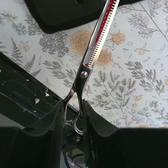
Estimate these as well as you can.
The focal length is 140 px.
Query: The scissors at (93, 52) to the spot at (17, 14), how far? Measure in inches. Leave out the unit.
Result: 5.8
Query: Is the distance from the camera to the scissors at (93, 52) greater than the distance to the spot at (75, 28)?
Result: No
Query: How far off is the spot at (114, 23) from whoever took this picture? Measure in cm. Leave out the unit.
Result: 20.6
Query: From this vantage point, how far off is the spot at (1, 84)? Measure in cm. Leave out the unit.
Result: 25.8
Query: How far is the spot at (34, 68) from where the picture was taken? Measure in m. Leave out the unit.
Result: 0.240
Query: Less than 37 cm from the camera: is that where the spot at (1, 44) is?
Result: Yes
